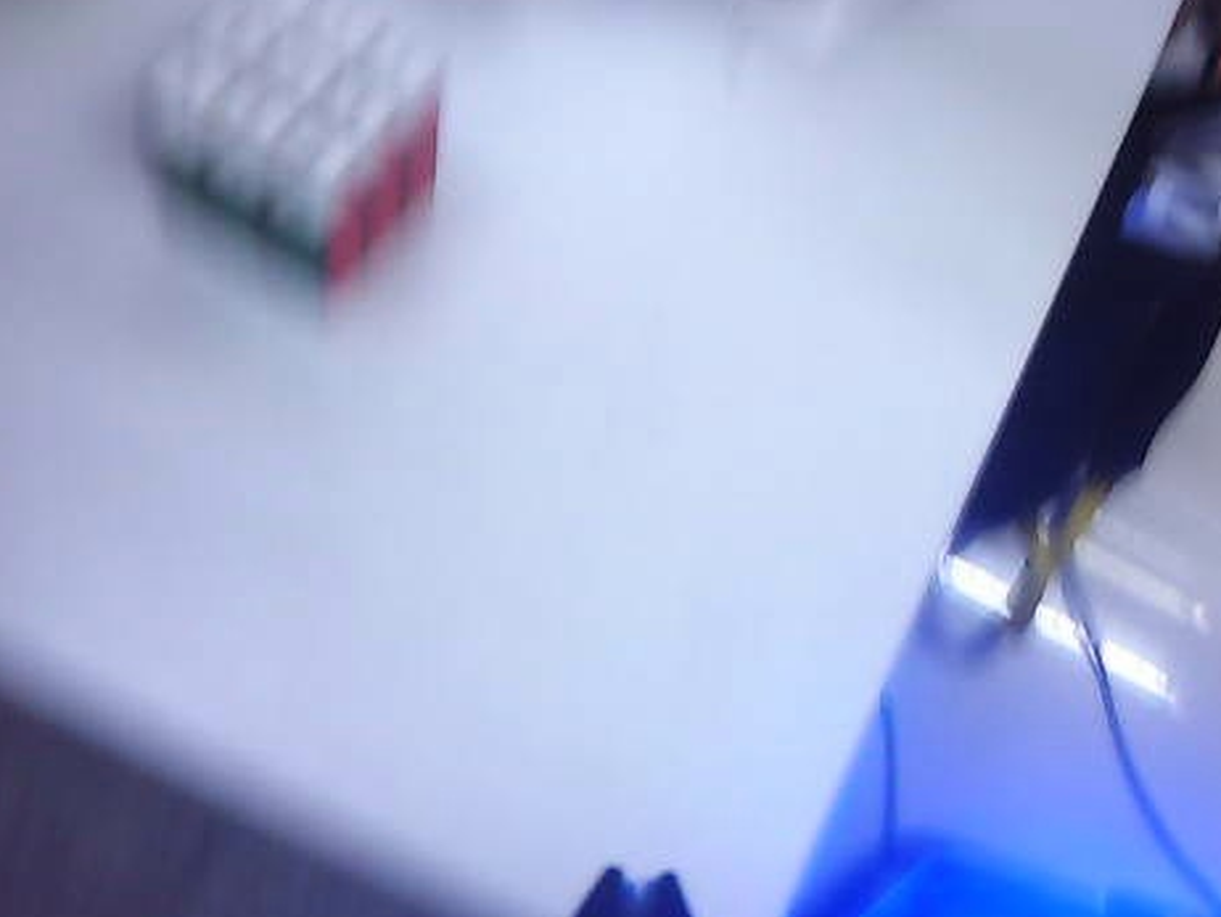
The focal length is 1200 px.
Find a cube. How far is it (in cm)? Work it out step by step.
Pixel: (289, 109)
Edge pixels: (231, 214), (374, 15)
Apparent size = √((374 - 231)² + (214 - 15)²) = 245 px
True size ≈ 7.0 cm
Depth = focal length · true size / apparent size = 1200 · 7.0 / 245 = 34.3 cm
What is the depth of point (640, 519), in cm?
37.0
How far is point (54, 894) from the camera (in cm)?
27.2
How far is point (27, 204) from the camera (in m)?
0.35
